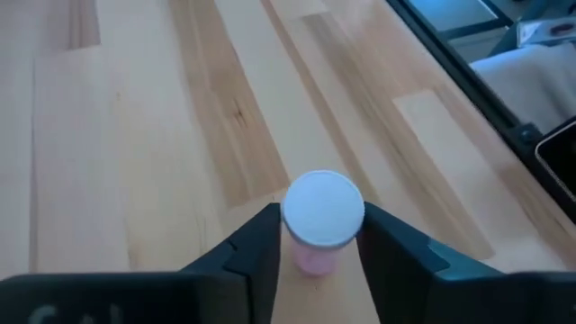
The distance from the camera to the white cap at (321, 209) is 9.5 cm.
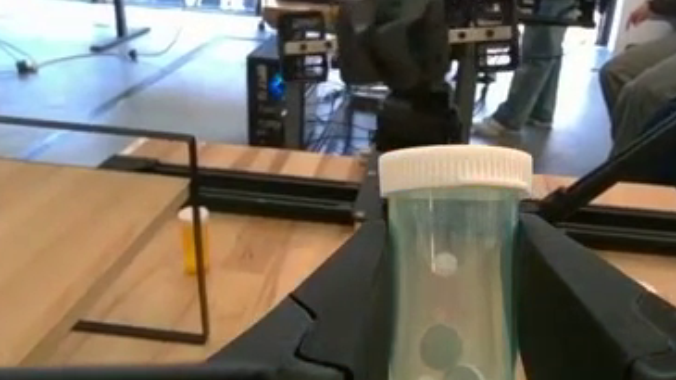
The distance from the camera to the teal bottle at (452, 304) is 10.8 cm.
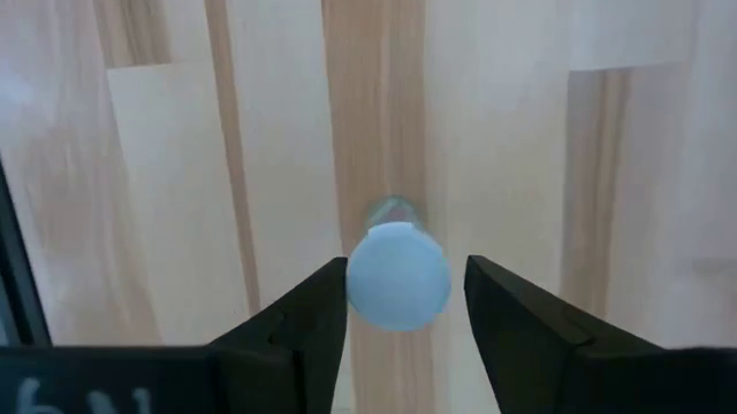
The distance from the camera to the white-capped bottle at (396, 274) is 8.7 cm.
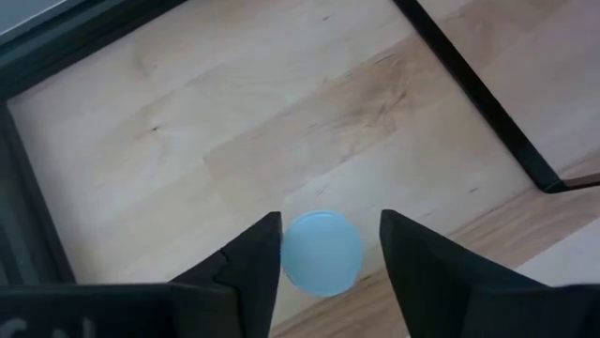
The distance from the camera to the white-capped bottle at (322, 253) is 9.3 cm.
